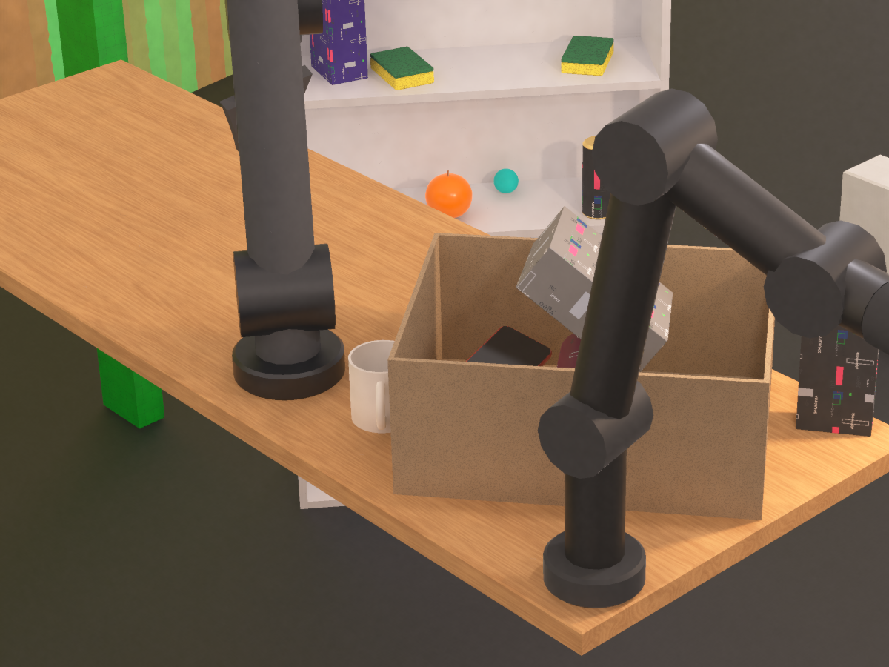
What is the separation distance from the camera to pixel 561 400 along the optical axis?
84.42 inches

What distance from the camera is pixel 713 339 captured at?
2588mm

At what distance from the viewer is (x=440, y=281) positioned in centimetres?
261.0

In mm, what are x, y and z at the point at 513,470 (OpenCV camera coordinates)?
(75, 148, 2371)

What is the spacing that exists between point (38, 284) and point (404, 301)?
48.2 centimetres

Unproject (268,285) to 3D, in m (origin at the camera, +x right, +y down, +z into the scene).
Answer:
(-0.203, -0.055, 2.539)

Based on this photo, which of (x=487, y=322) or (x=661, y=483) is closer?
(x=661, y=483)

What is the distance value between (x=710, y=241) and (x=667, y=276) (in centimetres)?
223.4

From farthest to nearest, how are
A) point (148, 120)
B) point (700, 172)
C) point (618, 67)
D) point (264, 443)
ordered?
point (618, 67) > point (148, 120) > point (264, 443) > point (700, 172)

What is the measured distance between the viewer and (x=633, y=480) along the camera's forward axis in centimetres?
235.2

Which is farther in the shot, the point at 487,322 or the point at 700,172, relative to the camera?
the point at 487,322

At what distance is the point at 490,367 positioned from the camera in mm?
2312

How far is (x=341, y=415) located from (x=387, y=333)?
0.647 ft

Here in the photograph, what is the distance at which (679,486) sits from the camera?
234.7 cm

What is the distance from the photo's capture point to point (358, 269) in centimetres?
287.6

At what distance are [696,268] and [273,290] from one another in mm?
488

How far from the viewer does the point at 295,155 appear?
250.3 cm

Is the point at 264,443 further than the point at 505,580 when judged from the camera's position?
Yes

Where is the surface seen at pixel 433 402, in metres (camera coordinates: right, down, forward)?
(-0.012, 0.074, 2.346)

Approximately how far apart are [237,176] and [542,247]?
0.872 meters

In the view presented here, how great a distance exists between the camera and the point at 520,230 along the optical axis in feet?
12.046

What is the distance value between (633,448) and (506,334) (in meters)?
0.291

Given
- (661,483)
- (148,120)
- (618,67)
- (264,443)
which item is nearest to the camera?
(661,483)
